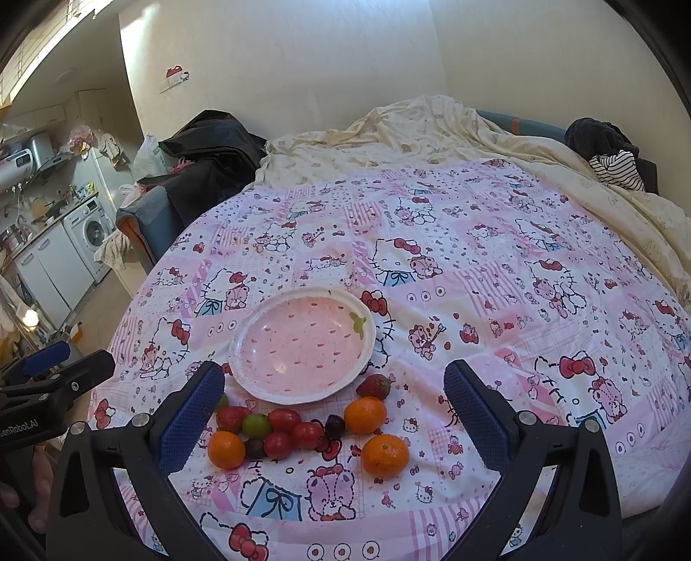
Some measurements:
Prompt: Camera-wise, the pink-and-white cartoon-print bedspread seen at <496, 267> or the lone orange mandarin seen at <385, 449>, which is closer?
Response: the lone orange mandarin

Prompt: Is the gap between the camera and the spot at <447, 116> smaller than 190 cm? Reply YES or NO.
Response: YES

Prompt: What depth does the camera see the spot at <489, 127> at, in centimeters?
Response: about 96.8 cm

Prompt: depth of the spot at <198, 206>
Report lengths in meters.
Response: about 0.792 m

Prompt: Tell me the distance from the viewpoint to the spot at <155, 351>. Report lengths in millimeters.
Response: about 368 mm

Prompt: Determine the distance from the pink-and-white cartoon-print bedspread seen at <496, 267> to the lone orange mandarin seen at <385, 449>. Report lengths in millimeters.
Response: about 328 mm

